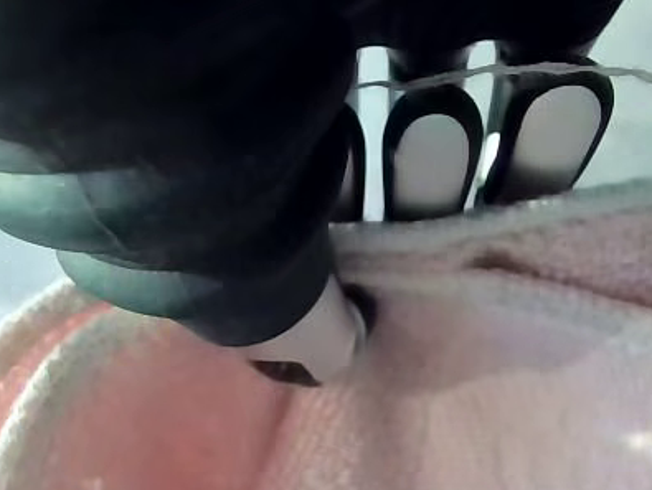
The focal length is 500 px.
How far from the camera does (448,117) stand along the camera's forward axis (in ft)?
0.309

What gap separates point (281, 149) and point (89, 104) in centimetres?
2.1

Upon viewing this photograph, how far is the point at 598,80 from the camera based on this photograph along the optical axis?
9.3 centimetres

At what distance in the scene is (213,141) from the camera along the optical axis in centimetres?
5.8

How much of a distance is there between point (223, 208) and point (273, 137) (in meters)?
0.011

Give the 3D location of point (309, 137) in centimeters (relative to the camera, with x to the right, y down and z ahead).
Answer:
(-0.2, -1.4, 6.5)

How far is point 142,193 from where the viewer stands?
0.205 feet

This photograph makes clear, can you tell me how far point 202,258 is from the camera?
71mm

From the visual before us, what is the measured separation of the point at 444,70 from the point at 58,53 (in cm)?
6.7

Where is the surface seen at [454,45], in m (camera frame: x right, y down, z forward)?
(0.024, -0.036, 0.091)

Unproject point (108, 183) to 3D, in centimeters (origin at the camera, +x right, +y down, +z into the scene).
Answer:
(-2.6, -0.7, 6.2)

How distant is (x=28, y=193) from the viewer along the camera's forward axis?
6.4 centimetres

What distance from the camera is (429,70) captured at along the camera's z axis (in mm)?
94

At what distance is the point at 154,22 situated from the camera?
48mm

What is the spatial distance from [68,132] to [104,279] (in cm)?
2.7

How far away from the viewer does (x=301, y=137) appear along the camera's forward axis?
0.210 feet
